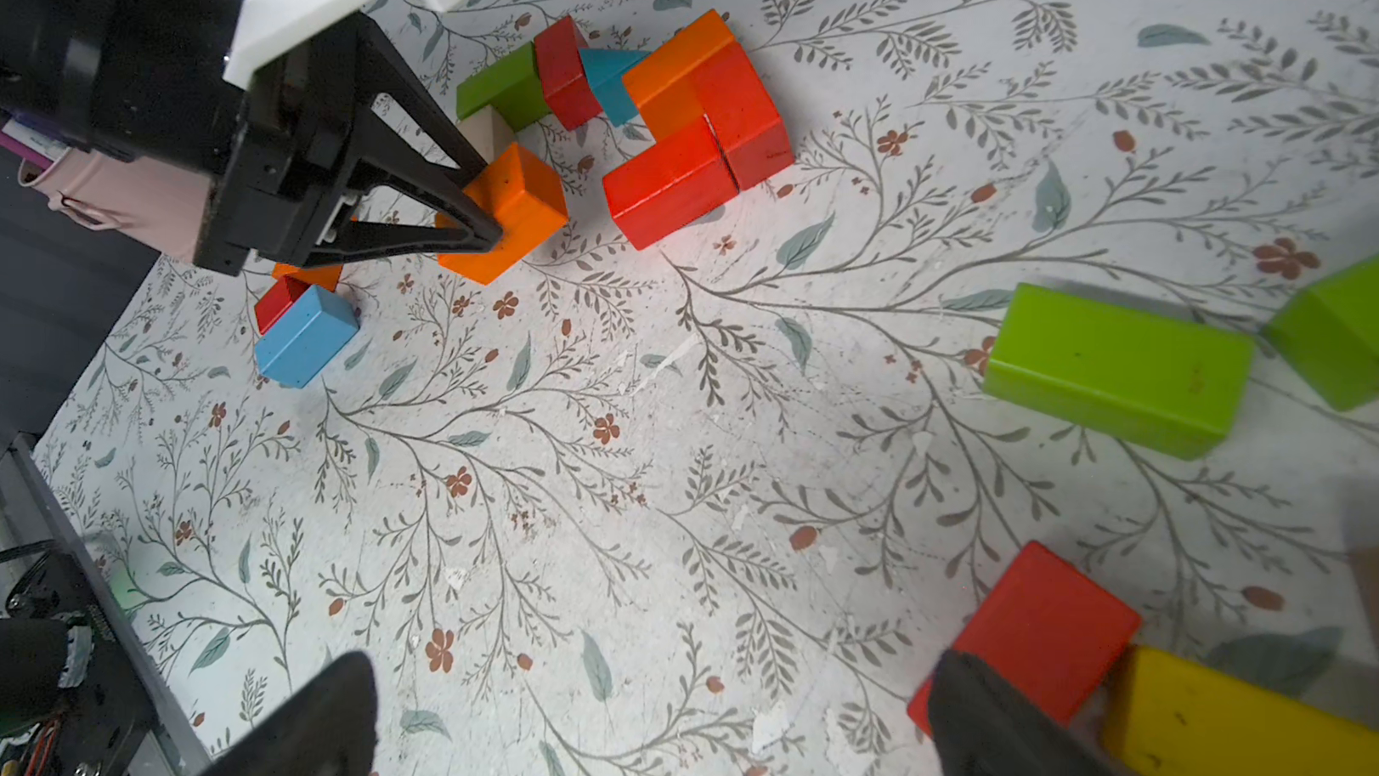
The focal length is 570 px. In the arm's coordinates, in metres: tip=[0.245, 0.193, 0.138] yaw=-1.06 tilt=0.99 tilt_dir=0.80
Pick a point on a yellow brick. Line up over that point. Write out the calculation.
Yellow brick: pixel (1293, 764)
Where the gripper would land: (813, 680)
Gap right in the image ~ 0.111 m
Gap up in the image ~ -0.014 m
Image right, in the arm's axes = (cos(yaw), sin(yaw)) = (cos(-1.06), sin(-1.06)) = (0.489, -0.872)
Image up, in the arm's axes = (-sin(yaw), cos(yaw)) = (0.872, 0.489)
Move = gap right * image right + gap up * image up = 0.111 * (0.489, -0.872) + (-0.014) * (0.872, 0.489) = (0.042, -0.104) m
Target = tip + move = (0.245, 0.193) + (0.042, -0.104) = (0.287, 0.089) m
Distance to move = sqrt(0.042**2 + (-0.104)**2) = 0.112 m
Already lined up (within 0.02 m)? 0.112 >= 0.02, so no
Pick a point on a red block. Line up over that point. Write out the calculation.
Red block: pixel (1038, 628)
Where the gripper would land: (813, 680)
Gap right in the image ~ 0.068 m
Gap up in the image ~ 0.012 m
Image right, in the arm's axes = (cos(yaw), sin(yaw)) = (cos(-1.06), sin(-1.06)) = (0.489, -0.872)
Image up, in the arm's axes = (-sin(yaw), cos(yaw)) = (0.872, 0.489)
Move = gap right * image right + gap up * image up = 0.068 * (0.489, -0.872) + 0.012 * (0.872, 0.489) = (0.044, -0.053) m
Target = tip + move = (0.245, 0.193) + (0.044, -0.053) = (0.289, 0.140) m
Distance to move = sqrt(0.044**2 + (-0.053)**2) = 0.069 m
Already lined up (within 0.02 m)? 0.069 >= 0.02, so no
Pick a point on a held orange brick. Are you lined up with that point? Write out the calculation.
Held orange brick: pixel (520, 212)
Where the gripper would land: (813, 680)
Gap right in the image ~ -0.100 m
Gap up in the image ~ 0.175 m
Image right, in the arm's axes = (cos(yaw), sin(yaw)) = (cos(-1.06), sin(-1.06)) = (0.489, -0.872)
Image up, in the arm's axes = (-sin(yaw), cos(yaw)) = (0.872, 0.489)
Move = gap right * image right + gap up * image up = -0.100 * (0.489, -0.872) + 0.175 * (0.872, 0.489) = (0.104, 0.173) m
Target = tip + move = (0.245, 0.193) + (0.104, 0.173) = (0.349, 0.366) m
Distance to move = sqrt(0.104**2 + 0.173**2) = 0.202 m
Lined up (within 0.02 m)? 0.202 >= 0.02, so no
